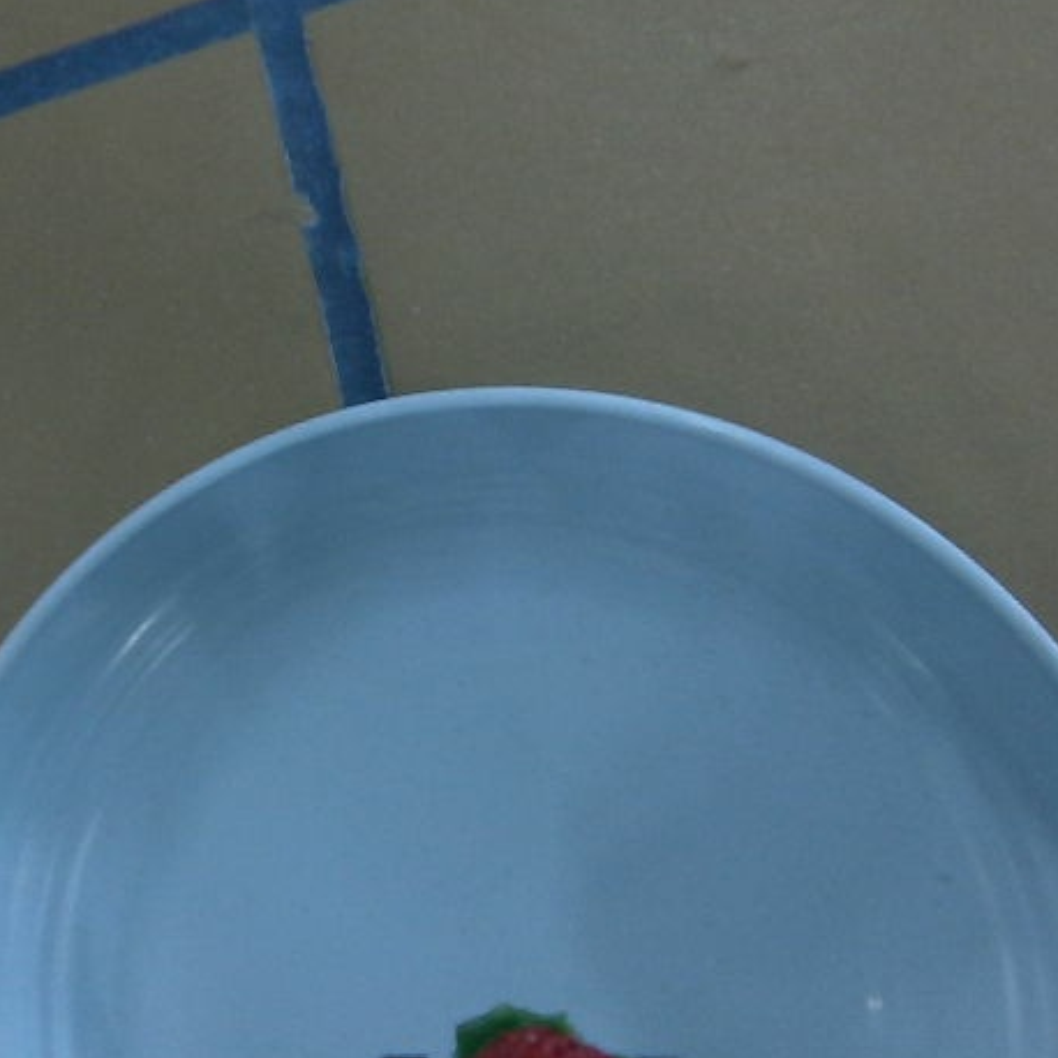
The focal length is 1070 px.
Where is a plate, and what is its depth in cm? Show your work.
Location: (463, 703)
Edges: (524, 391), (524, 1003)
Size in the image = 1003 - 391 = 612 px
Real size ~ 10.0 cm
Distance = focal length * real size / size in the image = 1070 * 10.0 / 612 = 17.5 cm
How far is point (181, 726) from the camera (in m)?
0.188
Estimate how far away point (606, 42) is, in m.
0.197
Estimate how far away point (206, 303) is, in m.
0.204
